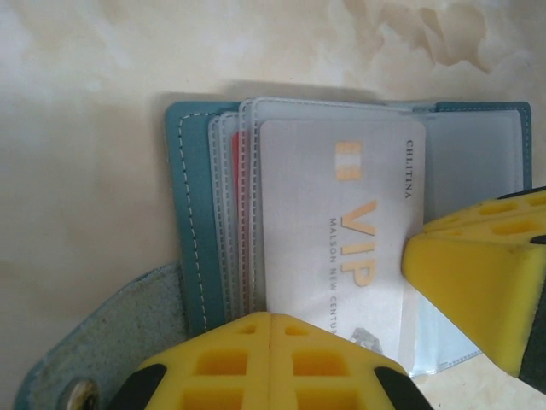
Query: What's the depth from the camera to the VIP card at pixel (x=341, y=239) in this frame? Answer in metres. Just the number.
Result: 0.100
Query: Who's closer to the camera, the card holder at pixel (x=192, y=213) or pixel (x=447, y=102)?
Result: card holder at pixel (x=192, y=213)
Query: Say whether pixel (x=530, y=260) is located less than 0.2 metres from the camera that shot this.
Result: yes
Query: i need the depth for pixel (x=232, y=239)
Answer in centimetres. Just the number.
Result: 8.8
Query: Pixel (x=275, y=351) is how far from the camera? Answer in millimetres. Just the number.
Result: 69
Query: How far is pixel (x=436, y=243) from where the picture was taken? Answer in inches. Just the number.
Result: 3.8
